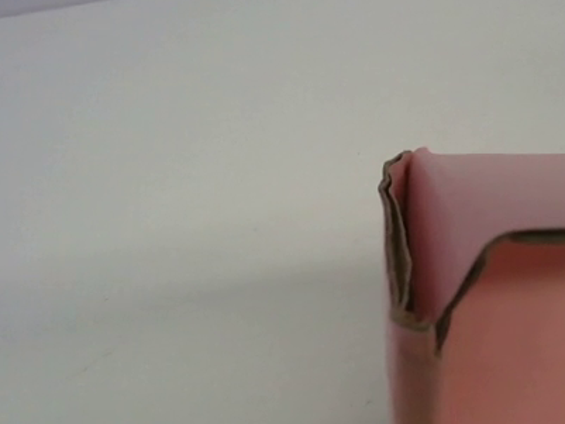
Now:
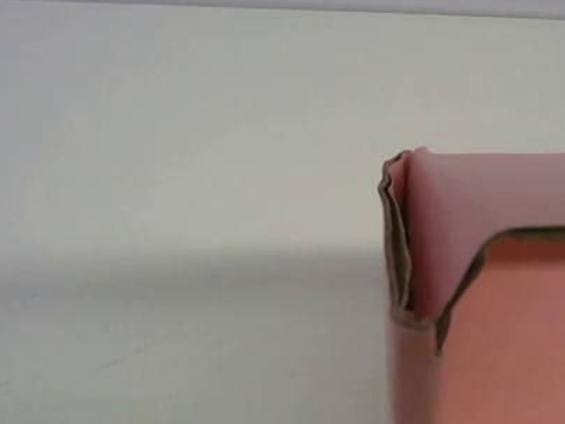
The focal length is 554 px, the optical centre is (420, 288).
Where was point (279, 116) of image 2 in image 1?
[236, 86]
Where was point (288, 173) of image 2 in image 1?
[250, 143]
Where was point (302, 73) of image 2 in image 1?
[255, 39]
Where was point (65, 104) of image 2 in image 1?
[17, 119]
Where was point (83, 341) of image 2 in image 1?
[54, 353]
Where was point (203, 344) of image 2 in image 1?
[178, 334]
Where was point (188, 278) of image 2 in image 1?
[156, 269]
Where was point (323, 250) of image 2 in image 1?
[295, 213]
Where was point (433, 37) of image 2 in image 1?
out of view
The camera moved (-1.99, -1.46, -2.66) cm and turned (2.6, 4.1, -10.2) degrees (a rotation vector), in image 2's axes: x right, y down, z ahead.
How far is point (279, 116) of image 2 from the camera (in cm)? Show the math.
Match in image 1: (236, 86)
Lens distortion: small
Without the rotation = (236, 86) rotated by (-2.6, -4.1, 10.2) degrees = (232, 77)
Disparity in x = 232 - 279 = -47 px
Pixels from centre = 232 - 420 = -188 px
Depth = (focal length * move right - pixels from centre * move ahead) / disparity = (554 * (-1.99) - (-188) * (-2.66)) / (-47) = (-1102.46 - 500.08) / (-47) = -1602.54 / (-47) = 34.1 cm
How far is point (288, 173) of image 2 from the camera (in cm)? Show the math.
Match in image 1: (250, 143)
Lens distortion: small
Without the rotation = (250, 143) rotated by (-2.6, -4.1, 10.2) degrees = (235, 135)
Disparity in x = 235 - 288 = -53 px
Pixels from centre = 235 - 420 = -185 px
Depth = (focal length * move right - pixels from centre * move ahead) / disparity = (554 * (-1.99) - (-185) * (-2.66)) / (-53) = (-1102.46 - 492.1) / (-53) = -1594.56 / (-53) = 30.1 cm
